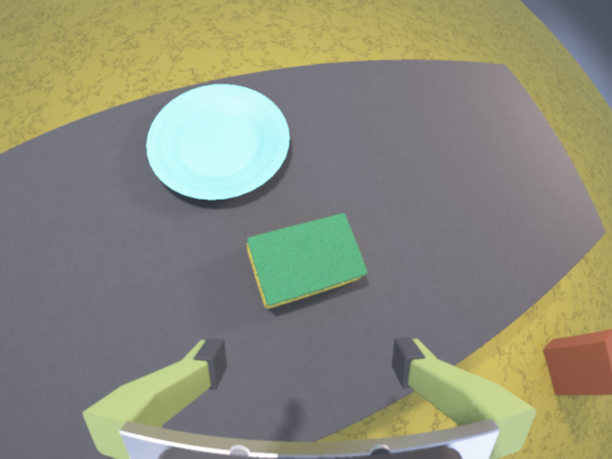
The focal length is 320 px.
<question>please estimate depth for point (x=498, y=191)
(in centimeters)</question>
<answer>46.8</answer>
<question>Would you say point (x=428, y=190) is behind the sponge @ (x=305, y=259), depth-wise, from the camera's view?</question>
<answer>yes</answer>
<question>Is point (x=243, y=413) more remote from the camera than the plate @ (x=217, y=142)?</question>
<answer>no</answer>
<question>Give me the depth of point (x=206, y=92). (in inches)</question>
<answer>15.9</answer>
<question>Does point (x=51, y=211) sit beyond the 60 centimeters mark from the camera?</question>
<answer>no</answer>
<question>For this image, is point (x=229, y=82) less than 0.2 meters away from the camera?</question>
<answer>no</answer>
